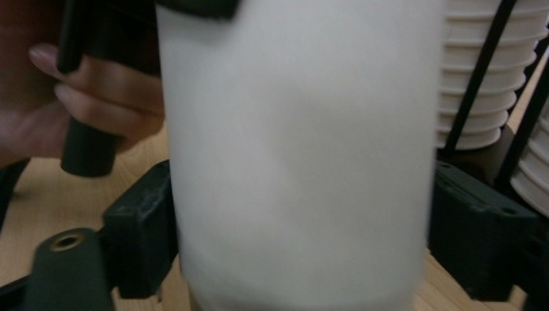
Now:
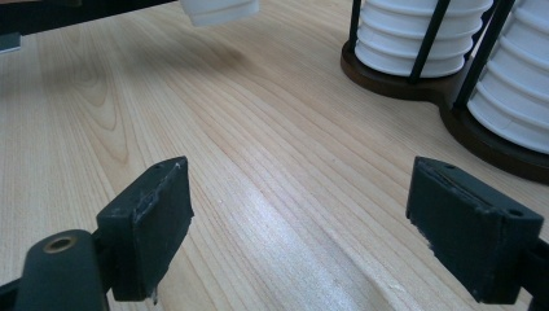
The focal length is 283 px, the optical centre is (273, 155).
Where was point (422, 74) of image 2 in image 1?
[458, 147]
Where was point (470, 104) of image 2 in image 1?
[513, 181]
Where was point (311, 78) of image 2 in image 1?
hidden
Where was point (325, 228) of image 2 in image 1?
out of view
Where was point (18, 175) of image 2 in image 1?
hidden
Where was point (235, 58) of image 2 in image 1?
hidden
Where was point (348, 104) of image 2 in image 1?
hidden
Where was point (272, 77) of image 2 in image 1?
hidden
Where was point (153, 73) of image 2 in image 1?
hidden
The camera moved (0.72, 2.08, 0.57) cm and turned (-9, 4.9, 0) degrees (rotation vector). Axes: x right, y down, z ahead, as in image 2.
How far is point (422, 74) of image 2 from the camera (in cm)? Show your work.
Match in image 1: (458, 147)
Lens distortion: small
Corrected for the turn = (458, 147) rotated by (9, -4.9, 0) degrees = (428, 103)
Shift in y = 103 - 74 = 29 px
Pixels from centre = 103 - 155 = -52 px
Depth = (focal length * move down - pixels from centre * move ahead) / shift = (283 * 2.08 - (-52) * 0.57) / 29 = (588.64 - (-29.64)) / 29 = 618.28 / 29 = 21.3 cm
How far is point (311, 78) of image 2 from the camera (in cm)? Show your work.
Match in image 1: hidden, so can't triangulate
Depth ≈ 24.1 cm
